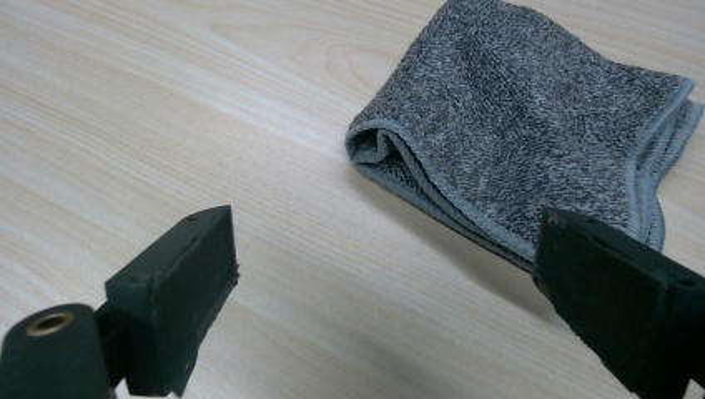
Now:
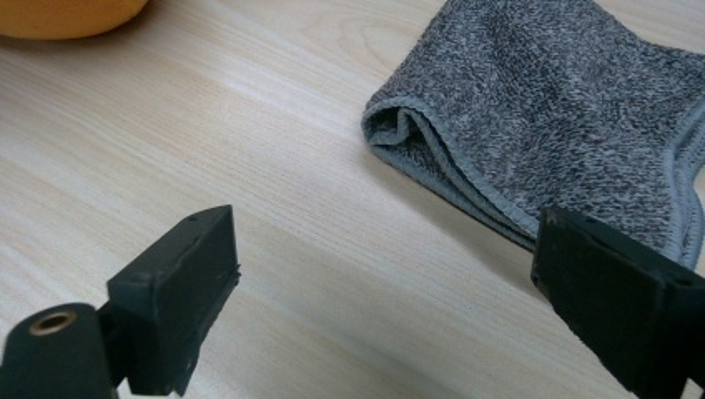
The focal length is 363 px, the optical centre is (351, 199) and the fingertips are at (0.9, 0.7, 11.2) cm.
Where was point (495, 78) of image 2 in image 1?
[469, 98]
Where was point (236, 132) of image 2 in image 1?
[231, 153]
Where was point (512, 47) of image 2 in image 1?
[484, 69]
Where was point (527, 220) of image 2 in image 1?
[498, 229]
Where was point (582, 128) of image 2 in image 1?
[546, 144]
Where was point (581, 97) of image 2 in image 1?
[545, 115]
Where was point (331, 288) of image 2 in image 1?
[319, 297]
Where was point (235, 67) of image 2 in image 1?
[229, 93]
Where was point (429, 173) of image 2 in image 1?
[409, 188]
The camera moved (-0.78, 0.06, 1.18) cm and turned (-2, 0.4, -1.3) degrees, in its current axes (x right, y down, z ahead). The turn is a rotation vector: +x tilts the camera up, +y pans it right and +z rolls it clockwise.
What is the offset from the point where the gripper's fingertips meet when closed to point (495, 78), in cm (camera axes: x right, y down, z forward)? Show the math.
Same point in image 1: (469, 98)
Lens distortion: small
With the camera's turn undone = (469, 98) rotated by (2, -0.4, 1.3) degrees = (470, 87)
Parallax in x = 470 - 495 = -25 px
Pixels from centre = 470 - 351 = 119 px
Depth = (focal length * move right - pixels from centre * move ahead) / parallax = (363 * (-0.78) - 119 * 1.18) / (-25) = (-283.14 - 140.42) / (-25) = -423.56 / (-25) = 16.9 cm
Right of the camera = (x - centre x) * depth / focal length = (495 - 351) * 16.9 / 363 = 6.7 cm
Down from the camera = (y - centre y) * depth / focal length = (78 - 199) * 16.9 / 363 = -5.6 cm
From the fingertips = (right, down, depth) - fingertips = (6.7, -5.6, 16.9) - (0.9, 0.7, 11.2) = (5.8, -6.3, 5.7) cm
Between the fingers? no
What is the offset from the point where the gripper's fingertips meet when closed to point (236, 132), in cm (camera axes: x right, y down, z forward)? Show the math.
Same point in image 1: (231, 153)
Lens distortion: small
With the camera's turn undone = (231, 153) rotated by (2, -0.4, 1.3) degrees = (229, 137)
Parallax in x = 229 - 236 = -7 px, too small to triangulate
Depth by eye ≈ 17.2 cm
Right of the camera = (x - centre x) * depth / focal length = (236 - 351) * 17.2 / 363 = -5.4 cm
Down from the camera = (y - centre y) * depth / focal length = (132 - 199) * 17.2 / 363 = -3.2 cm
From the fingertips = (right, down, depth) - fingertips = (-5.4, -3.2, 17.2) - (0.9, 0.7, 11.2) = (-6.3, -3.9, 6.0) cm
Between the fingers? no
